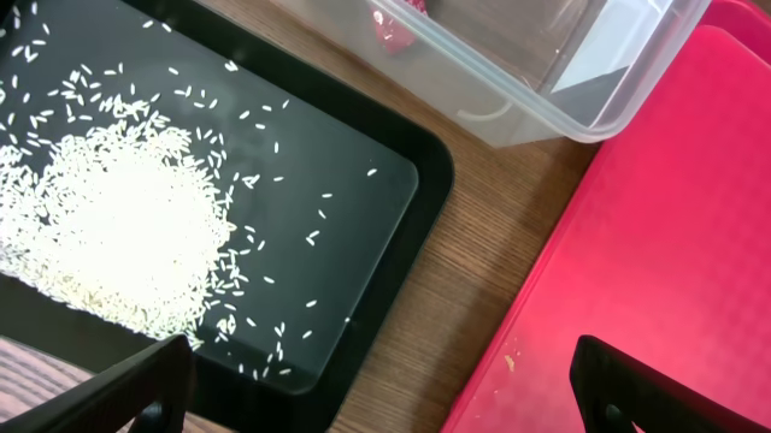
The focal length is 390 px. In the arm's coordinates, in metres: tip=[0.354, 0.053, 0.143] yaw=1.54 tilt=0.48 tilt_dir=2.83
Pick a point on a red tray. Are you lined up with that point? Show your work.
Red tray: at (648, 280)
Going straight down, the gripper lands at: (349, 271)
Error right in the picture: about 0.214 m
Error up in the picture: about -0.008 m
Picture right, in the arm's axes = (cos(yaw), sin(yaw)) = (cos(1.54), sin(1.54)) = (0.031, 1.000)
Picture up, in the arm's axes = (-sin(yaw), cos(yaw)) = (-1.000, 0.031)
Move = error right * picture right + error up * picture up = 0.214 * (0.031, 1.000) + (-0.008) * (-1.000, 0.031) = (0.015, 0.214) m
Goal = tip + move = (0.354, 0.053) + (0.015, 0.214) = (0.369, 0.267) m
Distance to move = sqrt(0.015^2 + 0.214^2) = 0.215 m
Lined up (within 0.02 m)? 0.215 >= 0.02, so no
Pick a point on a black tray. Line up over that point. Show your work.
Black tray: at (293, 403)
Going straight down, the gripper lands at: (349, 271)
Error right in the picture: about -0.033 m
Error up in the picture: about -0.079 m
Picture right, in the arm's axes = (cos(yaw), sin(yaw)) = (cos(1.54), sin(1.54)) = (0.031, 1.000)
Picture up, in the arm's axes = (-sin(yaw), cos(yaw)) = (-1.000, 0.031)
Move = error right * picture right + error up * picture up = -0.033 * (0.031, 1.000) + (-0.079) * (-1.000, 0.031) = (0.078, -0.035) m
Goal = tip + move = (0.354, 0.053) + (0.078, -0.035) = (0.432, 0.018) m
Distance to move = sqrt(0.078^2 + (-0.035)^2) = 0.085 m
Lined up to begin with (within 0.02 m)? 0.085 >= 0.02, so no
